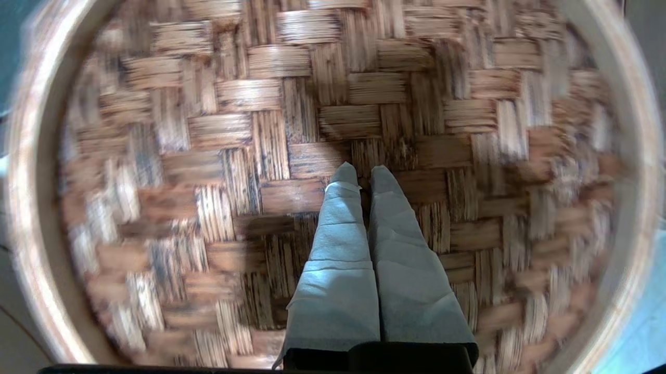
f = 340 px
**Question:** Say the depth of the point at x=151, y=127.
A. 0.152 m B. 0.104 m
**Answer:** A

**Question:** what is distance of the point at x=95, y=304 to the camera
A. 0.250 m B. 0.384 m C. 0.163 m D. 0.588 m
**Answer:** C

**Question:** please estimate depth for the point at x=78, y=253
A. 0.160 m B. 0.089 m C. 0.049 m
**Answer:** A

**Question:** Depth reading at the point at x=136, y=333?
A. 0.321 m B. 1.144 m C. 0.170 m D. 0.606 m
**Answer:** C

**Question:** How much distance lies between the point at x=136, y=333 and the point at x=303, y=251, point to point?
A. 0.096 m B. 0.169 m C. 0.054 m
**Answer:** A

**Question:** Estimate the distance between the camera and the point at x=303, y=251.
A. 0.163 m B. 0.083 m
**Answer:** A

